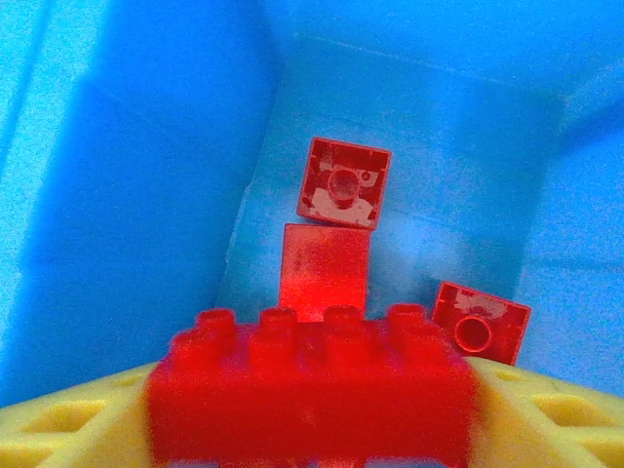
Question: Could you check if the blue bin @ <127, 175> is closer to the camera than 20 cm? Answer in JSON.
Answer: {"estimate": true}

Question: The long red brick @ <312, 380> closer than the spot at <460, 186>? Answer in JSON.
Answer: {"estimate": true}

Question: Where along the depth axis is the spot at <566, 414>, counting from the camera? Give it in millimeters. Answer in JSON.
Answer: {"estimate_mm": 72}

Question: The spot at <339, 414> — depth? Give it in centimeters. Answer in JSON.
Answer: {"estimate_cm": 7.2}

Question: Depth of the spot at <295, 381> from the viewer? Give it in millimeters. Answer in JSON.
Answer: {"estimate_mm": 72}

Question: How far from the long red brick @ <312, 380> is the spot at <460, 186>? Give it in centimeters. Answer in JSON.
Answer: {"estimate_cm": 12.5}

